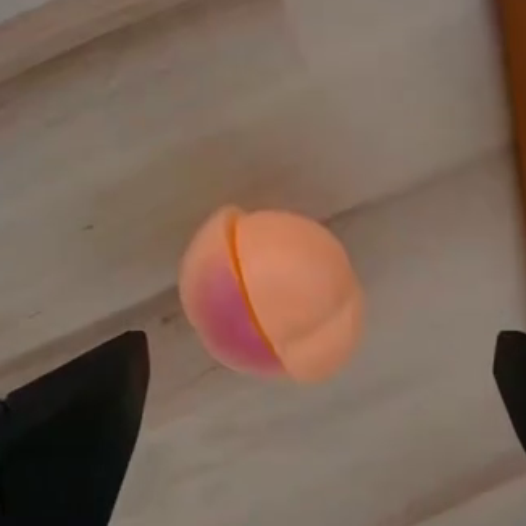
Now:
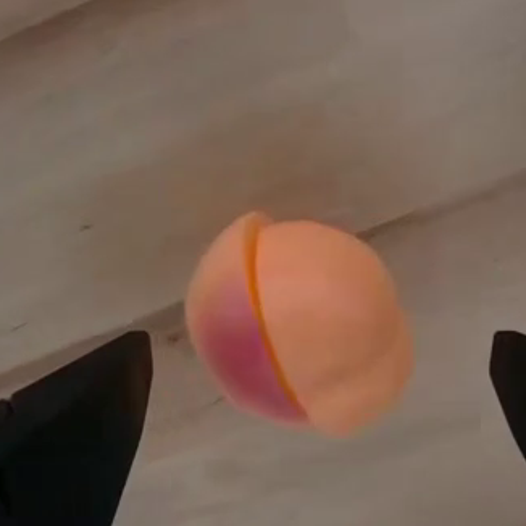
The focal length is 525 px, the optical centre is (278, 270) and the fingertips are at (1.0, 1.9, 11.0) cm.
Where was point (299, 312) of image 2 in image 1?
[274, 282]
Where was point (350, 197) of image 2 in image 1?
[307, 192]
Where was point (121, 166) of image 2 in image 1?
[117, 175]
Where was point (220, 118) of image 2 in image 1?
[198, 132]
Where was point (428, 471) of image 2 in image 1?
[391, 425]
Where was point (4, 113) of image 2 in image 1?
[17, 134]
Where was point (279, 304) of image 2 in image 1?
[259, 277]
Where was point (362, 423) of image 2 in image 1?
[329, 372]
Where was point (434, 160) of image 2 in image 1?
[375, 159]
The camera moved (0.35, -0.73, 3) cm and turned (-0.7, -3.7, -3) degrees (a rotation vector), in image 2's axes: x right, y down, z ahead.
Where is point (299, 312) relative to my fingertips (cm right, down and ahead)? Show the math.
In image 1: (274, 282)
Lens distortion: small
Without the rotation = (274, 282) rotated by (0.7, 3.7, 3) degrees = (307, 276)
Disparity in y = 276 − 312 = -36 px
Pixels from centre = 276 − 270 = 6 px
Depth = (focal length × move down − pixels from centre × move ahead) ÷ disparity = (525 × (-0.73) − 6 × 3) ÷ (-36) = (-383.25 − 18) ÷ (-36) = -401.25 ÷ (-36) = 11.1 cm
Right of the camera = (x − centre x) × depth ÷ focal length = (299 − 278) × 11.1 ÷ 525 = 0.4 cm
Down from the camera = (y − centre y) × depth ÷ focal length = (312 − 270) × 11.1 ÷ 525 = 0.9 cm
From the fingertips = (right, down, depth) − fingertips = (0.4, 0.9, 11.1) − (1.0, 1.9, 11.0) = (-0.6, -1.0, 0.1) cm
Between the fingers? yes
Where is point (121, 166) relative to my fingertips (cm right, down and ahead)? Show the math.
In image 1: (117, 175)
Lens distortion: small
Without the rotation = (117, 175) rotated by (0.7, 3.7, 3) degrees = (158, 163)
Disparity in x = 158 − 121 = 37 px
Pixels from centre = 158 − 278 = -120 px
Depth = (focal length × move right − pixels from centre × move ahead) ÷ disparity = (525 × 0.35 − (-120) × 3) ÷ 37 = (183.75 − (-360)) ÷ 37 = 543.75 ÷ 37 = 14.7 cm
Right of the camera = (x − centre x) × depth ÷ focal length = (121 − 278) × 14.7 ÷ 525 = -4.4 cm
Down from the camera = (y − centre y) × depth ÷ focal length = (166 − 270) × 14.7 ÷ 525 = -2.9 cm
From the fingertips = (right, down, depth) − fingertips = (-4.4, -2.9, 14.7) − (1.0, 1.9, 11.0) = (-5.4, -4.8, 3.7) cm
Between the fingers? no
